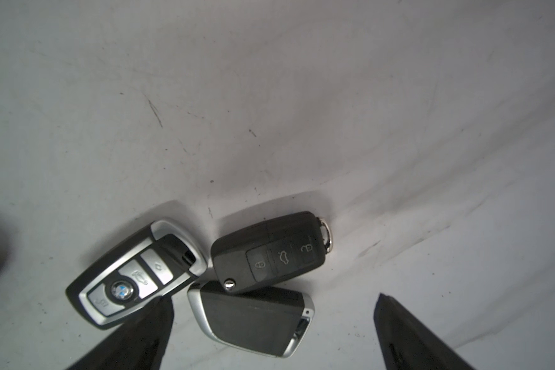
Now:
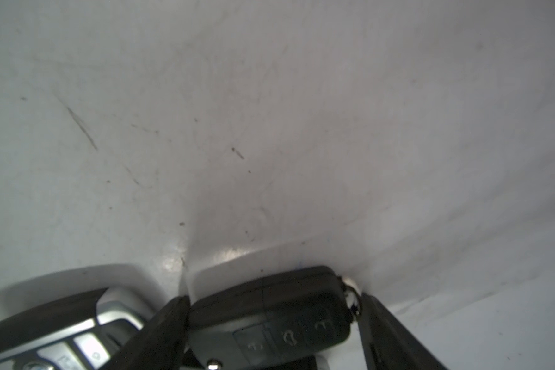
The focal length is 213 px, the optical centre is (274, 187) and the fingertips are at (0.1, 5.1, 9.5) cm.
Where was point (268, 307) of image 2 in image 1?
[270, 233]
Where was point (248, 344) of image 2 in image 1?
[255, 262]
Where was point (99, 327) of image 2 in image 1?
[156, 242]
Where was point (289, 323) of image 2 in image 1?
[284, 244]
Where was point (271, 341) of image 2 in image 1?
[271, 260]
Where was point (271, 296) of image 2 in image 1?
[272, 227]
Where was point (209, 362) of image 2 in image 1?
[226, 281]
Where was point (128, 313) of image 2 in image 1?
[174, 232]
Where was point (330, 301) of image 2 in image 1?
[311, 229]
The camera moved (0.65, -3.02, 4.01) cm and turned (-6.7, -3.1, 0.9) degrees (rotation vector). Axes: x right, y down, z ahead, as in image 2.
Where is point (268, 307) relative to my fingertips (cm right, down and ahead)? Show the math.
Same point in image 1: (270, 233)
Lens distortion: small
With the camera's turn undone = (270, 233) rotated by (6.7, 3.1, -0.9) degrees = (282, 207)
Disparity in y = 207 - 307 = -100 px
Pixels from centre = 207 - 187 = 20 px
Depth = (focal length * move down - pixels from centre * move ahead) / disparity = (213 * (-3.02) - 20 * 4.01) / (-100) = (-643.26 - 80.2) / (-100) = -723.46 / (-100) = 7.2 cm
Right of the camera ~ -0.2 cm
Down from the camera ~ 3.8 cm
Offset = (right, down, depth) - fingertips = (-0.2, 3.8, 7.2) - (0.1, 5.1, 9.5) = (-0.3, -1.3, -2.3) cm
Would closing now pinch that exact spot? no
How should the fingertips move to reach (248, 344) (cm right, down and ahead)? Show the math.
Same point in image 1: (255, 262)
Lens distortion: small
With the camera's turn undone = (255, 262) rotated by (6.7, 3.1, -0.9) degrees = (268, 235)
Disparity in y = 235 - 344 = -109 px
Pixels from centre = 235 - 187 = 48 px
Depth = (focal length * move down - pixels from centre * move ahead) / disparity = (213 * (-3.02) - 48 * 4.01) / (-109) = (-643.26 - 192.48) / (-109) = -835.74 / (-109) = 7.7 cm
Right of the camera ~ -0.9 cm
Down from the camera ~ 5.3 cm
Offset = (right, down, depth) - fingertips = (-0.9, 5.3, 7.7) - (0.1, 5.1, 9.5) = (-1.0, 0.2, -1.8) cm
Would closing now pinch that exact spot? yes
